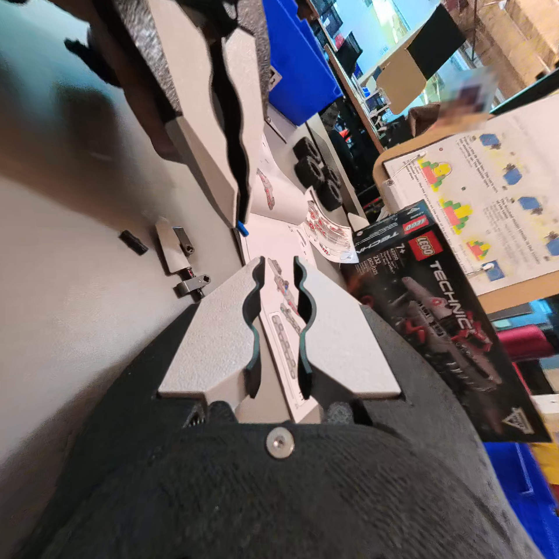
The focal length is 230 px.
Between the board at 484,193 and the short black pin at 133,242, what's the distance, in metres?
0.530
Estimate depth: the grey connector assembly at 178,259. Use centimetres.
15.5
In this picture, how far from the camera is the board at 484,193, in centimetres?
40.6
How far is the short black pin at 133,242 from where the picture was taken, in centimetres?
14.0
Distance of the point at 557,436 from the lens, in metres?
1.529
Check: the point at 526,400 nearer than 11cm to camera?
nope
